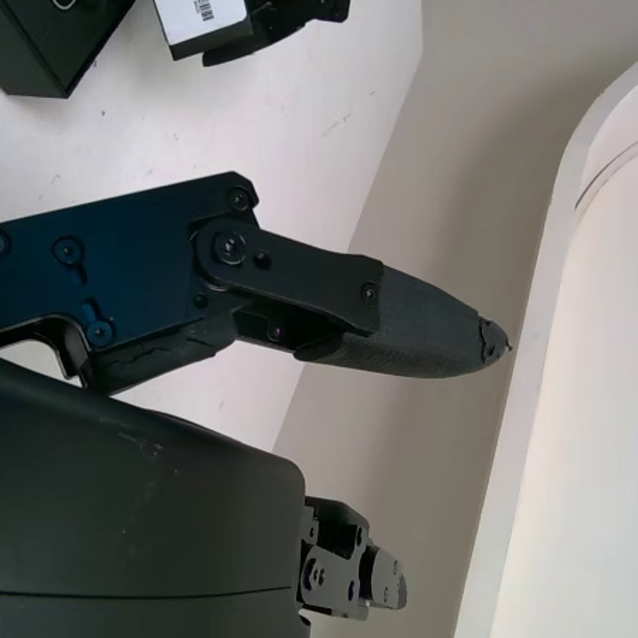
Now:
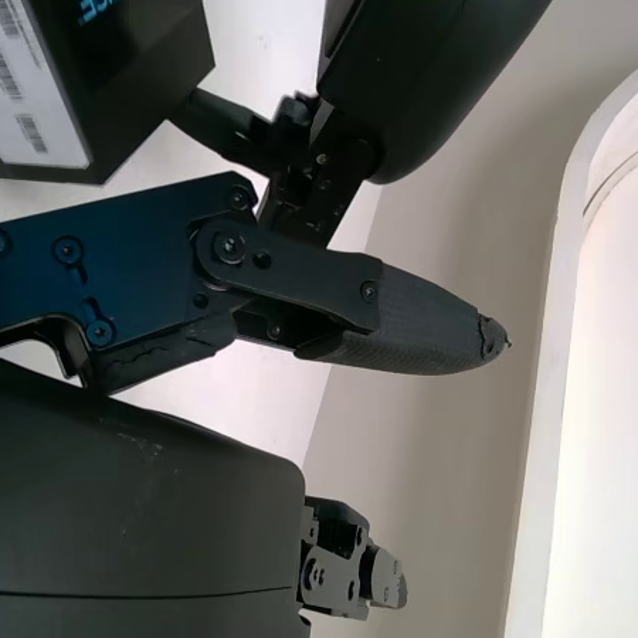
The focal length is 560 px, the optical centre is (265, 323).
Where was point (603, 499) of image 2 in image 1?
[572, 475]
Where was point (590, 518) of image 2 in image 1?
[559, 492]
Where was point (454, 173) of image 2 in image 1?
[455, 151]
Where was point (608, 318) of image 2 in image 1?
[594, 302]
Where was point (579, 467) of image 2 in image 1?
[552, 443]
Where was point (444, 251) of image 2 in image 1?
[439, 227]
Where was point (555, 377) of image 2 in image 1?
[535, 353]
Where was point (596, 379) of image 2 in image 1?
[576, 360]
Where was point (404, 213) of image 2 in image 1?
[403, 187]
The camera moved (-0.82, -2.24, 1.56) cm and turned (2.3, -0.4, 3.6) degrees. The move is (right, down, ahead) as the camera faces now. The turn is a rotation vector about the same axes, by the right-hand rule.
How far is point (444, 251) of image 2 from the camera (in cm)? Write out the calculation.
In image 1: (439, 227)
Lens distortion: small
With the camera's turn undone = (439, 227) rotated by (-2.3, 0.4, -3.6) degrees = (437, 239)
Disparity in y = 239 - 251 = -12 px
Pixels from centre = 239 - 323 = -84 px
Depth = (focal length * move down - pixels from centre * move ahead) / disparity = (560 * (-2.24) - (-84) * 1.56) / (-12) = (-1254.4 - (-131.04)) / (-12) = -1123.36 / (-12) = 93.6 cm
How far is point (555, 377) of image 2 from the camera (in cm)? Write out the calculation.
In image 1: (535, 353)
Lens distortion: small
With the camera's turn undone = (535, 353) rotated by (-2.3, 0.4, -3.6) degrees = (543, 358)
Disparity in y = 358 - 377 = -19 px
Pixels from centre = 358 - 323 = 35 px
Depth = (focal length * move down - pixels from centre * move ahead) / disparity = (560 * (-2.24) - 35 * 1.56) / (-19) = (-1254.4 - 54.6) / (-19) = -1309 / (-19) = 68.9 cm
